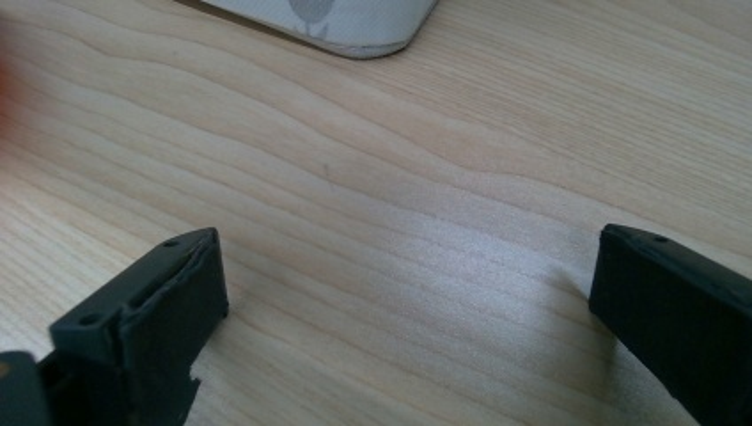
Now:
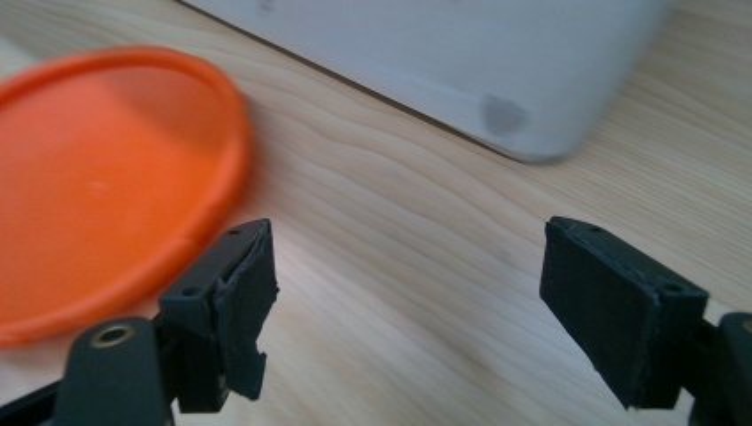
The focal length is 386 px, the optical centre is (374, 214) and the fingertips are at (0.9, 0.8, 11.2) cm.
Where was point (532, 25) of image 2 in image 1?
out of view
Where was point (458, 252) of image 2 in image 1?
[267, 175]
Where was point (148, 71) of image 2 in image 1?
out of view
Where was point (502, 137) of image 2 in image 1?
[319, 25]
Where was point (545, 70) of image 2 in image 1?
out of view
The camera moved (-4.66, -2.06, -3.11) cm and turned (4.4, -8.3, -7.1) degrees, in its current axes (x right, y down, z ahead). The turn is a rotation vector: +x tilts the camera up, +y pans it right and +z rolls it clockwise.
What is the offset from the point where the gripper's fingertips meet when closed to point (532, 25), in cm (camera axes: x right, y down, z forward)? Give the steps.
Same point in image 1: out of view, so can't triangulate
Estimated depth: about 12.2 cm
Right of the camera = (x - centre x) * depth / focal length = (532 - 374) * 12.2 / 386 = 5.0 cm
Down from the camera = (y - centre y) * depth / focal length = (25 - 214) * 12.2 / 386 = -6.0 cm
Offset = (right, down, depth) - fingertips = (5.0, -6.0, 12.2) - (0.9, 0.8, 11.2) = (4.1, -6.8, 1.0) cm
If I closed now, would that point be between the fingertips? no
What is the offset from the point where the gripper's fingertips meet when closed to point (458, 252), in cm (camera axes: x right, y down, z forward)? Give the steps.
Same point in image 1: (267, 175)
Lens distortion: small
With the camera's turn undone = (267, 175) rotated by (-4.4, 8.3, 7.1) degrees = (329, 196)
Disparity in x = 329 - 458 = -129 px
Pixels from centre = 329 - 374 = -45 px
Depth = (focal length * move right - pixels from centre * move ahead) / disparity = (386 * (-4.66) - (-45) * (-3.11)) / (-129) = (-1798.76 - 139.95) / (-129) = -1938.71 / (-129) = 15.0 cm
Right of the camera = (x - centre x) * depth / focal length = (458 - 374) * 15.0 / 386 = 3.3 cm
Down from the camera = (y - centre y) * depth / focal length = (252 - 214) * 15.0 / 386 = 1.5 cm
Offset = (right, down, depth) - fingertips = (3.3, 1.5, 15.0) - (0.9, 0.8, 11.2) = (2.4, 0.7, 3.8) cm
If I closed now, would that point be between the fingertips? no
